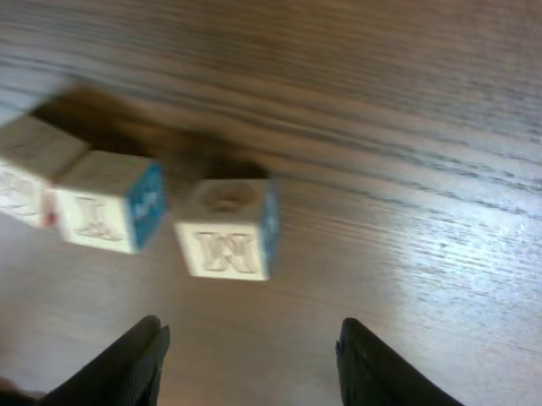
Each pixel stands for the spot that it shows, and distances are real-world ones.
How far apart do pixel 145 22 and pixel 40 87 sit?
0.056 metres

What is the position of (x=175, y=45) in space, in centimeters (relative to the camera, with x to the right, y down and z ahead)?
(-3.3, -5.4, 12.4)

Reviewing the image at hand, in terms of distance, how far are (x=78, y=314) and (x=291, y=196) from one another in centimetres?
17.9

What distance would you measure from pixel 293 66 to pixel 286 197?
0.053 metres

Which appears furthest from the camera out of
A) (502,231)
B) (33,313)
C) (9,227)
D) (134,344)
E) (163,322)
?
(33,313)

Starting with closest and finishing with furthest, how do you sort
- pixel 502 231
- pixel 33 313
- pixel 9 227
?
pixel 502 231 < pixel 9 227 < pixel 33 313

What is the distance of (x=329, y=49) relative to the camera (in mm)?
117

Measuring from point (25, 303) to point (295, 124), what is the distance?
0.229 meters

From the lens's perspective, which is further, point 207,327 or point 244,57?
point 207,327

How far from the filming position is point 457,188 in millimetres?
138

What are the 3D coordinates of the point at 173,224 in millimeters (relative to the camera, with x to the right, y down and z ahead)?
(-46, 10, 173)

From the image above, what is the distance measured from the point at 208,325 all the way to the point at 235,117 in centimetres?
13.4

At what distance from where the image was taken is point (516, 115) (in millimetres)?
120

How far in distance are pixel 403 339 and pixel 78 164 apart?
0.177 m

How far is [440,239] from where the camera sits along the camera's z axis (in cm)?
15.3

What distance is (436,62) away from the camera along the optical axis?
11.5cm

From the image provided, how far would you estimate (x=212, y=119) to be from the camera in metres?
0.138

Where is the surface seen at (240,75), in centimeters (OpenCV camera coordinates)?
(-1.1, -4.4, 12.6)

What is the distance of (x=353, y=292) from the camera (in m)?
0.179

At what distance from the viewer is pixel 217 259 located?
0.451ft

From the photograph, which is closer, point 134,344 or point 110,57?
point 134,344

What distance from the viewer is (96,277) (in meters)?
0.209

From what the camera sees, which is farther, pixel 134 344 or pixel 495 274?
pixel 495 274
